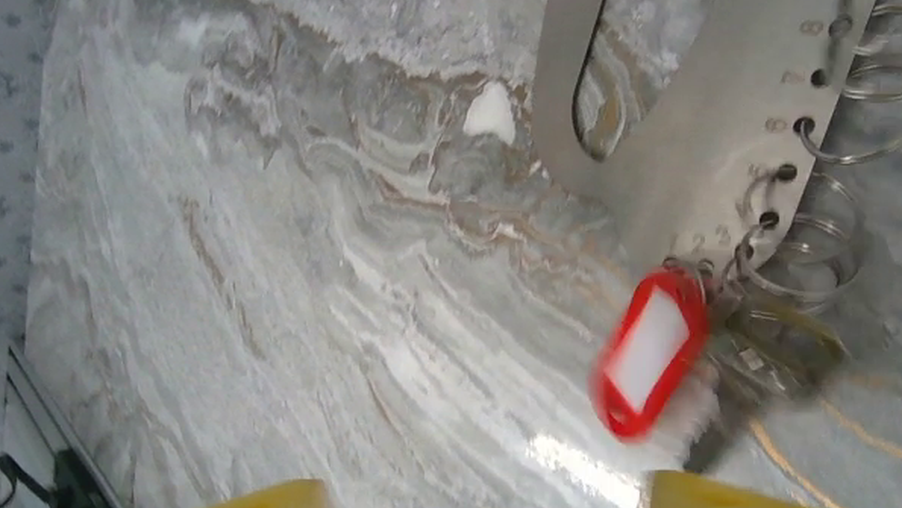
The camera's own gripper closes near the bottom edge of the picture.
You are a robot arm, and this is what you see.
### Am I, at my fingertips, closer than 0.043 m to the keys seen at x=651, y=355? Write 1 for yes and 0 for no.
0

